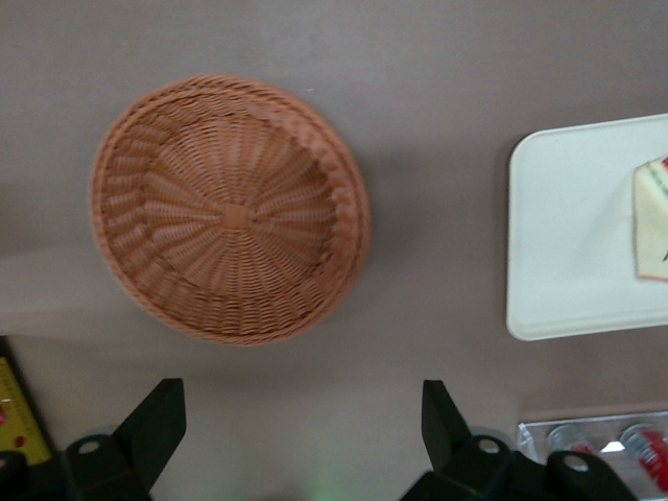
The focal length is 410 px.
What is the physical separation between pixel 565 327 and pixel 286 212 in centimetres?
39.1

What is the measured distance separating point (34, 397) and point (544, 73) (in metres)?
0.774

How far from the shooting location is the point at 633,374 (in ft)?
1.843

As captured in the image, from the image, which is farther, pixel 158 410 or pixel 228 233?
pixel 228 233

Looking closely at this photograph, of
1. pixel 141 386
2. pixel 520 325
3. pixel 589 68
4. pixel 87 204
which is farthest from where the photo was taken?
pixel 141 386

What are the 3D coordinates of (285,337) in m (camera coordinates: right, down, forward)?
(-0.060, 0.095, 0.472)

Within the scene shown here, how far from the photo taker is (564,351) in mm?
548

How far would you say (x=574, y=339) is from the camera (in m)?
0.541

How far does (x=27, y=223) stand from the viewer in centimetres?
48.1

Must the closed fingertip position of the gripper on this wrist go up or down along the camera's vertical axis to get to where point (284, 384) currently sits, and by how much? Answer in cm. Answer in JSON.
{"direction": "down", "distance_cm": 12.8}

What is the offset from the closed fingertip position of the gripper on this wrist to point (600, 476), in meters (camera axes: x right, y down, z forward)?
(0.072, -0.003, -0.073)

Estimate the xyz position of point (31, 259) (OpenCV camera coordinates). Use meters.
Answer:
(-0.377, 0.004, 0.497)

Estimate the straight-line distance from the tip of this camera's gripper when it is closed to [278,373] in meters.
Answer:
0.419

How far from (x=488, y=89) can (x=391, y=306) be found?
275 millimetres

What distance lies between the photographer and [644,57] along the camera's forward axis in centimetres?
41.5

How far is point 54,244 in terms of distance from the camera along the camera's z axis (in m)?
0.490

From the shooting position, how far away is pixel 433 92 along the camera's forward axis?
42.7 centimetres

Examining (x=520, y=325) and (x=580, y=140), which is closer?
(x=580, y=140)

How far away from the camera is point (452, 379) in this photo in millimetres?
565

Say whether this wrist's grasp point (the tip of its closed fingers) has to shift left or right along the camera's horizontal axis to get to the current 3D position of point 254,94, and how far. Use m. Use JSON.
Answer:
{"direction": "left", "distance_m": 0.064}

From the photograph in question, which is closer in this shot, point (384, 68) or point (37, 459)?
point (384, 68)

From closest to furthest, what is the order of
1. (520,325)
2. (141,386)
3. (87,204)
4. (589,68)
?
(589,68)
(87,204)
(520,325)
(141,386)

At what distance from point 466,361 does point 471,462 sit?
0.488m

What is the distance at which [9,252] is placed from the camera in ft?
1.620

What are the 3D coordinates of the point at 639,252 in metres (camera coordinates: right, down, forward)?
(0.368, -0.005, 0.490)

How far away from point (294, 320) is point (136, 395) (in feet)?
0.940

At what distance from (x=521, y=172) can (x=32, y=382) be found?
0.701 metres
